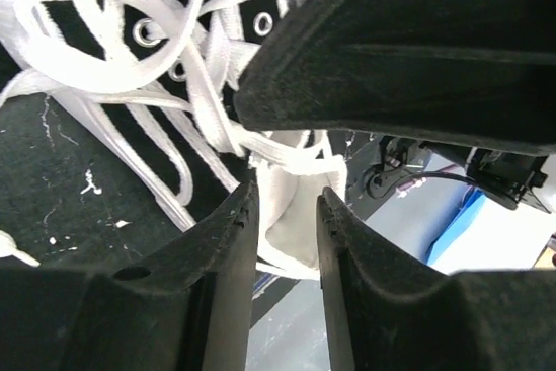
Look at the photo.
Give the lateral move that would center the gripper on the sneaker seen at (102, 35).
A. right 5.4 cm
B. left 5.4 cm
B

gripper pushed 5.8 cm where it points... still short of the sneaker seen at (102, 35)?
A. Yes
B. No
B

